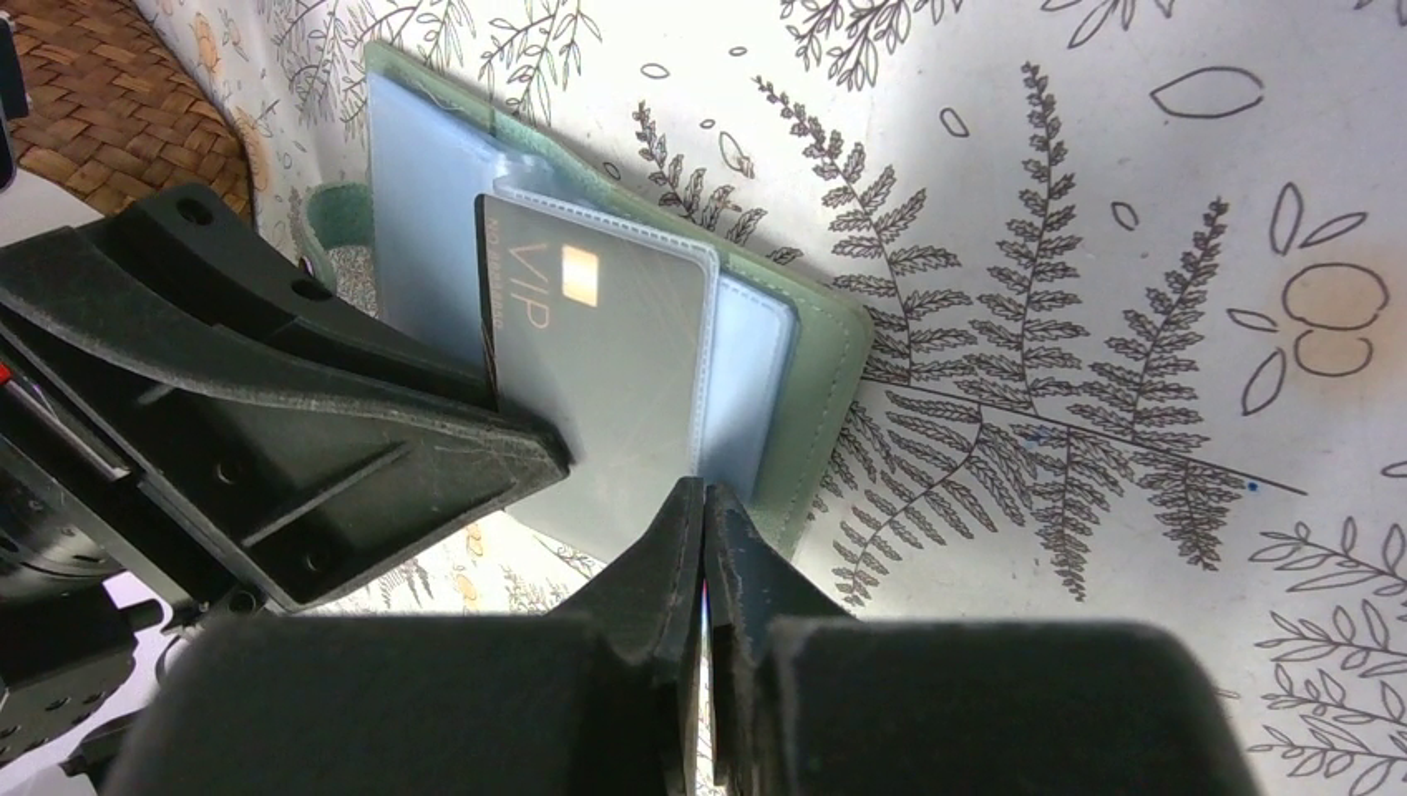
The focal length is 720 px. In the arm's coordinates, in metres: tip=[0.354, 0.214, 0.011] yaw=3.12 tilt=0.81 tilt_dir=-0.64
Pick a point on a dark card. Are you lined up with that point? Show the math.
Dark card: at (593, 299)
Spot straight below the gripper: (731, 478)
Offset right in the image ≈ -0.023 m
Offset up in the image ≈ 0.040 m
Image right, in the arm's axes = (cos(yaw), sin(yaw)) = (cos(3.12), sin(3.12)) = (-1.000, 0.022)
Image up, in the arm's axes = (-sin(yaw), cos(yaw)) = (-0.022, -1.000)
Move = offset right × image right + offset up × image up = -0.023 × (-1.000, 0.022) + 0.040 × (-0.022, -1.000) = (0.022, -0.041) m
New position = tip + move = (0.354, 0.214) + (0.022, -0.041) = (0.376, 0.173) m
Distance to move = √(0.022² + (-0.041)²) = 0.047 m
Lined up (within 0.02 m)? 0.047 ≥ 0.02, so no
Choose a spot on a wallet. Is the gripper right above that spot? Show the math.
Wallet: at (818, 377)
Spot straight below the gripper: (731, 478)
Offset right in the image ≈ 0.022 m
Offset up in the image ≈ 0.031 m
Image right, in the arm's axes = (cos(yaw), sin(yaw)) = (cos(3.12), sin(3.12)) = (-1.000, 0.022)
Image up, in the arm's axes = (-sin(yaw), cos(yaw)) = (-0.022, -1.000)
Move = offset right × image right + offset up × image up = 0.022 × (-1.000, 0.022) + 0.031 × (-0.022, -1.000) = (-0.023, -0.031) m
New position = tip + move = (0.354, 0.214) + (-0.023, -0.031) = (0.331, 0.183) m
Distance to move = √((-0.023)² + (-0.031)²) = 0.039 m
Lined up (within 0.02 m)? 0.039 ≥ 0.02, so no
